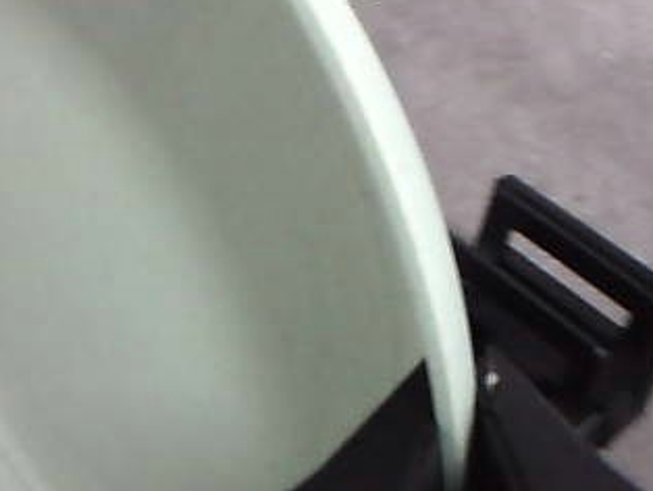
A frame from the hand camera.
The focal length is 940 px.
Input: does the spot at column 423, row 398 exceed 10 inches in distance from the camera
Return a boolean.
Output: false
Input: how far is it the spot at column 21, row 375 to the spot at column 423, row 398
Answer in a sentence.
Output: distance from the spot at column 21, row 375 to the spot at column 423, row 398 is roughly 4.7 inches
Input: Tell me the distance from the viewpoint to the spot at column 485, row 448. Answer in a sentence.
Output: The distance from the camera to the spot at column 485, row 448 is 4.2 inches.
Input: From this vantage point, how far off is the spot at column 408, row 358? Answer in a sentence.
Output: From the lens, the spot at column 408, row 358 is about 5.5 inches away.
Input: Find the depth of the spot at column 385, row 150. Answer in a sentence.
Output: The camera depth at the spot at column 385, row 150 is 4.0 inches.
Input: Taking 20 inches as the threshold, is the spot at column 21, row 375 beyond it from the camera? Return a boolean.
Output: false
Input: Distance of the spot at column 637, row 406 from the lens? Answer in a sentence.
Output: The estimated depth of the spot at column 637, row 406 from the camera is 18.1 inches.
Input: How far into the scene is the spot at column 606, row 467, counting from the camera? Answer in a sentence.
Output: The image puts the spot at column 606, row 467 at a depth of 3.6 inches.
